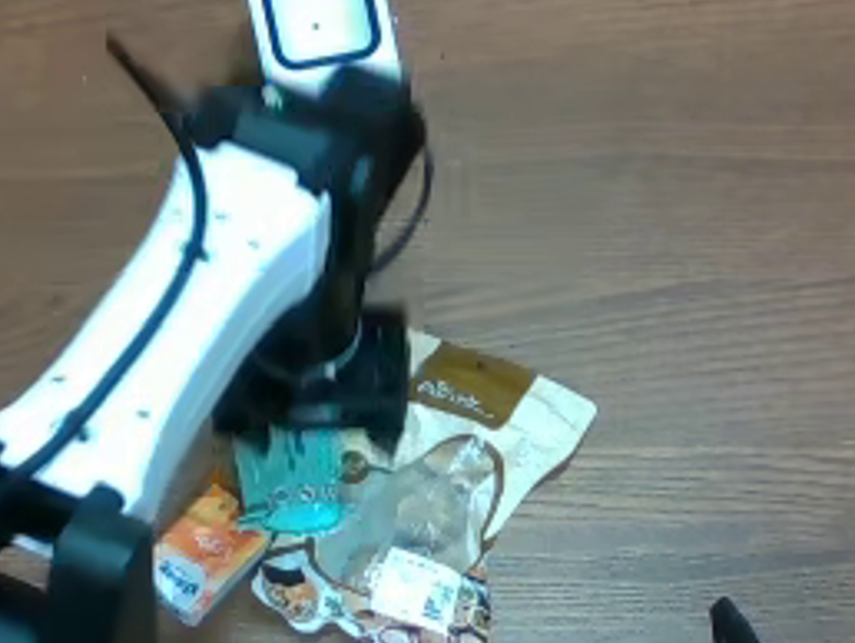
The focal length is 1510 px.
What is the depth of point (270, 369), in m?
0.759
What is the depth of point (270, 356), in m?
0.747
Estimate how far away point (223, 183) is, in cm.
59.5
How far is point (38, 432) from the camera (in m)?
0.525
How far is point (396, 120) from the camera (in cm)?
72.9
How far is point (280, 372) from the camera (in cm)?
75.7
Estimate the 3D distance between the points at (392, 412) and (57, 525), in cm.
28.9
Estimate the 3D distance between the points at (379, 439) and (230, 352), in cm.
21.3
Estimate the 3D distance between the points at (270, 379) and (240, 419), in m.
0.041
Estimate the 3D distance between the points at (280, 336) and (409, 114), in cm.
12.5
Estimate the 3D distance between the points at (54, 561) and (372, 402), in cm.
29.6
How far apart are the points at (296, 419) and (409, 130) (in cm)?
15.6
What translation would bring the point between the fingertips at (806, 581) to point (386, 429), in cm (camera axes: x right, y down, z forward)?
-20.7, -7.7, 3.9
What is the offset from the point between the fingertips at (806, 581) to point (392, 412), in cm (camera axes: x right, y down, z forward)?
-20.4, -8.6, 4.3
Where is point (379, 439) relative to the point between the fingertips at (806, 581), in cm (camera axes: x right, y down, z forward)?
-21.1, -7.2, 4.9
